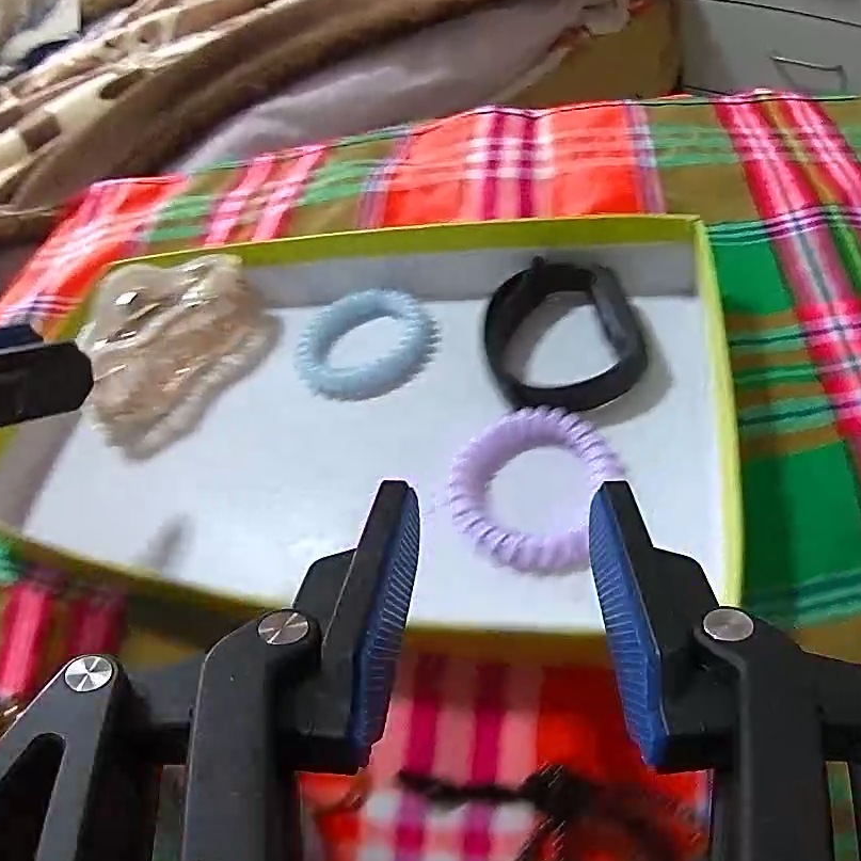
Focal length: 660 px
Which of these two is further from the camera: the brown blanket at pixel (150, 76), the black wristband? The brown blanket.
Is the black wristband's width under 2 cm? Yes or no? No.
